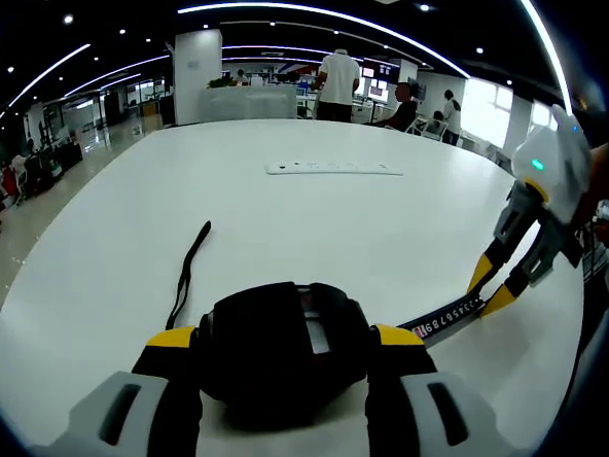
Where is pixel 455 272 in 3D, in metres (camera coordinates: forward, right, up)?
(0.212, 0.183, -0.052)

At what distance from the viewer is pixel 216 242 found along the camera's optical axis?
215 millimetres

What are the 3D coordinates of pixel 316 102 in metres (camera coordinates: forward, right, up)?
(2.615, 0.178, 1.727)

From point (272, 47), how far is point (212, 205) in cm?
697.2

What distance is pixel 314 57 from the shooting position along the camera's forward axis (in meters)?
5.024

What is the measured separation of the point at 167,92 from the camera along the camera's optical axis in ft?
13.220

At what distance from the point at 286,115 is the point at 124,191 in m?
0.823

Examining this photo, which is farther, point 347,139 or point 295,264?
point 347,139

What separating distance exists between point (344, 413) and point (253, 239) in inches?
7.22

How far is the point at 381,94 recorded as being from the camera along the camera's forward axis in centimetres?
335.1

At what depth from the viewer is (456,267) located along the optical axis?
219 mm

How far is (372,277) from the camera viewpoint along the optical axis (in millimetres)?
199

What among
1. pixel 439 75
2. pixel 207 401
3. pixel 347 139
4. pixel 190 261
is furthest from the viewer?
pixel 439 75

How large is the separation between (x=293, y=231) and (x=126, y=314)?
19.5 centimetres

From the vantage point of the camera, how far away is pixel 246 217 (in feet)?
0.837

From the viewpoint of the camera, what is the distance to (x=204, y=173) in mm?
353

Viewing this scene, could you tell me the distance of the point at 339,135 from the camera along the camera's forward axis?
0.699m

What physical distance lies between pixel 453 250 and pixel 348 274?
16.9 cm

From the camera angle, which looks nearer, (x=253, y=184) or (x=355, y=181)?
(x=253, y=184)

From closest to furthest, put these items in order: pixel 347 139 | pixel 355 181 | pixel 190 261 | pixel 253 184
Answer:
pixel 190 261, pixel 253 184, pixel 355 181, pixel 347 139

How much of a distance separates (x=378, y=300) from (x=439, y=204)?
11.08 inches

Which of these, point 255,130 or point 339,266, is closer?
point 339,266

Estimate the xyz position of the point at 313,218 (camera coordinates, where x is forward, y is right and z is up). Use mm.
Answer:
(268, 11, 12)
